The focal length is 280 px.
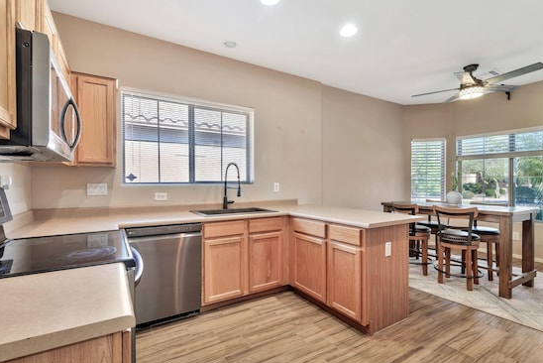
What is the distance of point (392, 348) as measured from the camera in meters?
2.06

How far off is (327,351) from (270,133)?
8.45 feet

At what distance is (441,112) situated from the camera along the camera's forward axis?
209 inches

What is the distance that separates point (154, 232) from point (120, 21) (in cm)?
203

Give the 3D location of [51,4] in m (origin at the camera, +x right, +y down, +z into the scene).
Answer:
(-1.89, -1.51, 2.38)

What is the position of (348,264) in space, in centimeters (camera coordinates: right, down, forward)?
(64, 70, 233)

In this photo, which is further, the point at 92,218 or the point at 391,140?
the point at 391,140

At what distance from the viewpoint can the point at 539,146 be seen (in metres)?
4.28

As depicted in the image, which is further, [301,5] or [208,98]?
[208,98]

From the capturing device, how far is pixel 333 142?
4.50m

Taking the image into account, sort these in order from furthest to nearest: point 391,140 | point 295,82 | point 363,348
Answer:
point 391,140 > point 295,82 > point 363,348

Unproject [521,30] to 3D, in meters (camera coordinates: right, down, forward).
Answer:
(2.48, -1.49, 2.83)

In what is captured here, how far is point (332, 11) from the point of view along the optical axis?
2500 millimetres

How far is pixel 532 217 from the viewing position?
3266mm

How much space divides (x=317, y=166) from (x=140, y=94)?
8.31ft

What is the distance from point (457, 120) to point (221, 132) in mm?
4427

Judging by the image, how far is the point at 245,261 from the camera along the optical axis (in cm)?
275

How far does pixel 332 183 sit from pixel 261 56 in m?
2.19

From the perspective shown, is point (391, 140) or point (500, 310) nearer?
point (500, 310)

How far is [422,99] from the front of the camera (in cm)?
518

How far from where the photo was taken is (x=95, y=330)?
63 cm

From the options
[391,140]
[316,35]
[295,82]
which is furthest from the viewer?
[391,140]

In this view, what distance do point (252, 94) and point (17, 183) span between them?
99.3 inches
